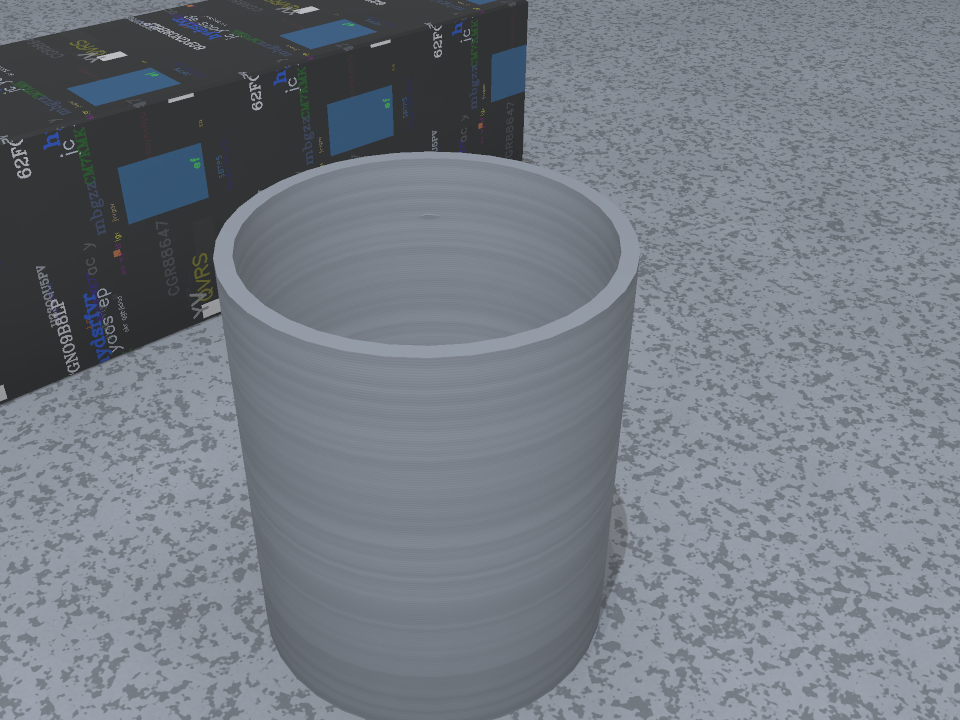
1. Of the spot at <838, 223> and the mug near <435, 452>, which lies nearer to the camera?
the mug near <435, 452>
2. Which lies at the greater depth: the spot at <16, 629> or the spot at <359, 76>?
the spot at <359, 76>
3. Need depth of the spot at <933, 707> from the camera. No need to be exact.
198 mm
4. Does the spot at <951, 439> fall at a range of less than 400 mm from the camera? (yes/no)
yes
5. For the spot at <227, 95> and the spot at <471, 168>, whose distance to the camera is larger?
the spot at <227, 95>
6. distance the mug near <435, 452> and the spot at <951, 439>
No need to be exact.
164 mm
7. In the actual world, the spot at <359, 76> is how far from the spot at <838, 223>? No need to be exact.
168 mm
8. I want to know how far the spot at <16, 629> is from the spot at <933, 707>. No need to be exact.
177 mm
